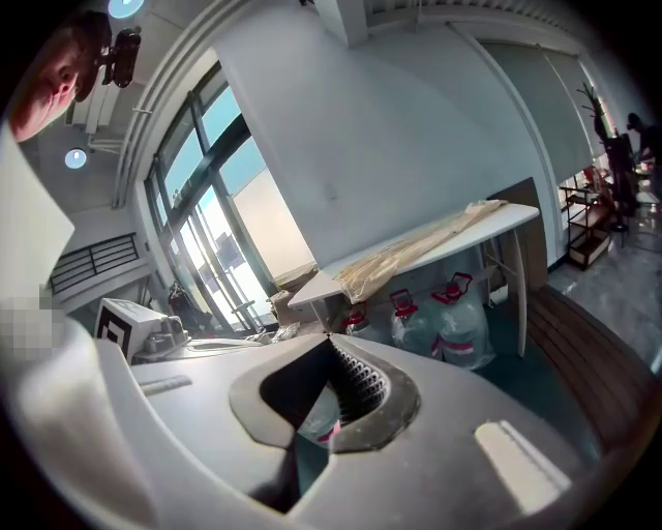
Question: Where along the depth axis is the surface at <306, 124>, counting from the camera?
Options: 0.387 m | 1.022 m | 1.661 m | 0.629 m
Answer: 1.022 m

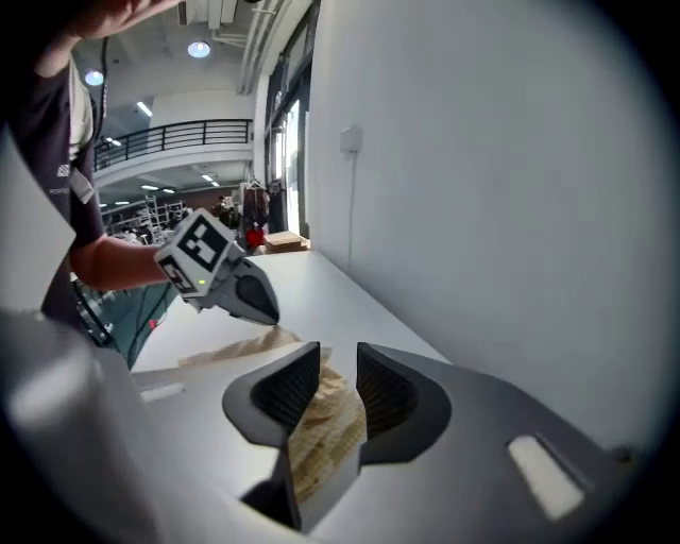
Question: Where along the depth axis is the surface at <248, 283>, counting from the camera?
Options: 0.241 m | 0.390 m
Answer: 0.241 m

